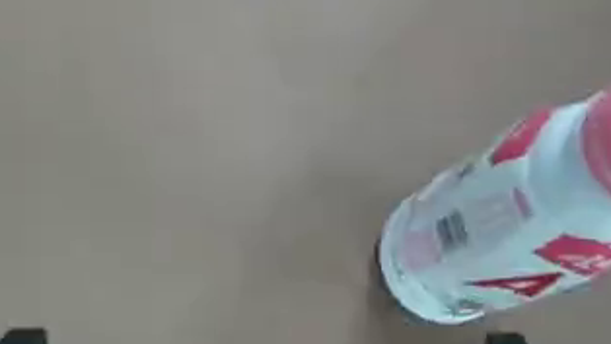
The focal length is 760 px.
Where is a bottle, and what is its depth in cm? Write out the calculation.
Location: (534, 216)
Edge pixels: (513, 126), (607, 269)
Span in the image = sqrt((607 - 513)^2 + (269 - 126)^2) = 171 px
Physical span: about 5.7 cm
Depth = focal length * physical span / span in the image = 760 * 5.7 / 171 = 25.3 cm
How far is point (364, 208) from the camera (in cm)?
39.5
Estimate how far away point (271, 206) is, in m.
0.386
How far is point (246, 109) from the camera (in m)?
0.403
